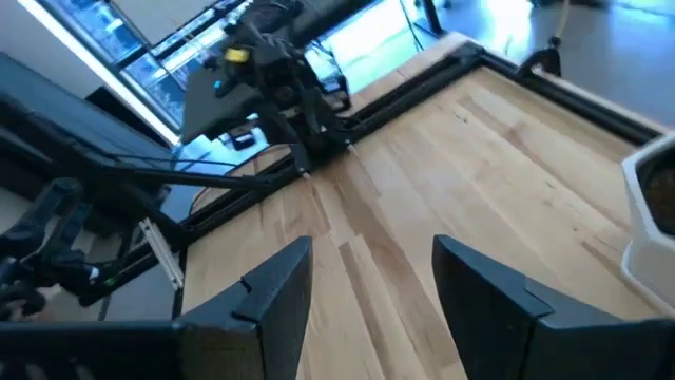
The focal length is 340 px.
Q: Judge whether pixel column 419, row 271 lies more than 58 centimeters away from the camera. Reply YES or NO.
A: NO
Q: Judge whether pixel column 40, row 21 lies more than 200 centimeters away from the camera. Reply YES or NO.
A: YES
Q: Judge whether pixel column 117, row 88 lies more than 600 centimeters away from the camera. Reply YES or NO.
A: NO
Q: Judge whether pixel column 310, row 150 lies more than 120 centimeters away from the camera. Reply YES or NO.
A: NO
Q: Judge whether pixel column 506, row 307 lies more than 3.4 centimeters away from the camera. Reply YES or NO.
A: YES
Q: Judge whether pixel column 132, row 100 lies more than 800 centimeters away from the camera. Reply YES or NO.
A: NO
